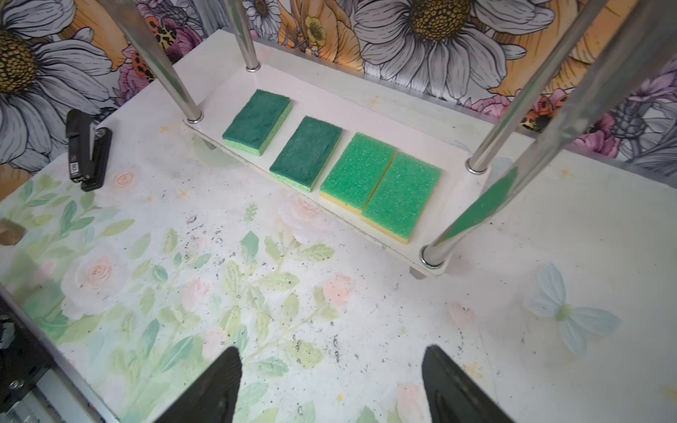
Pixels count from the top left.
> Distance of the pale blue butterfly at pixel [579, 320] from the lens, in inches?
12.8 inches
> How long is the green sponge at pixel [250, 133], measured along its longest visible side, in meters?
0.117 meters
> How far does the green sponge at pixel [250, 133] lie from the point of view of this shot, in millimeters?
381 millimeters
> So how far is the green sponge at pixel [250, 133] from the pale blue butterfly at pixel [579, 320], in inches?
21.4 inches
